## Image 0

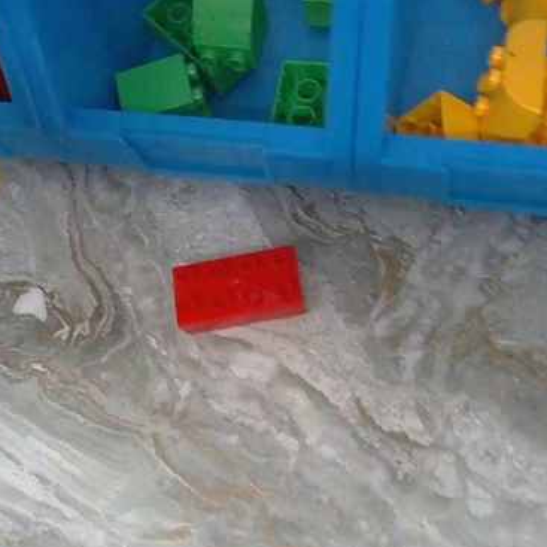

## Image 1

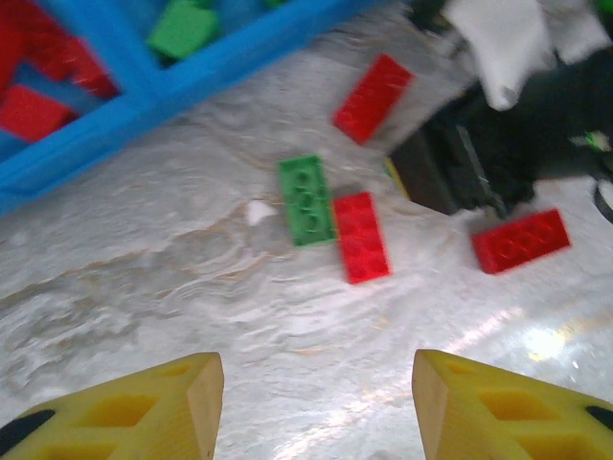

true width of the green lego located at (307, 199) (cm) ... 3.3
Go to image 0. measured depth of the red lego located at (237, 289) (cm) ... 28.9
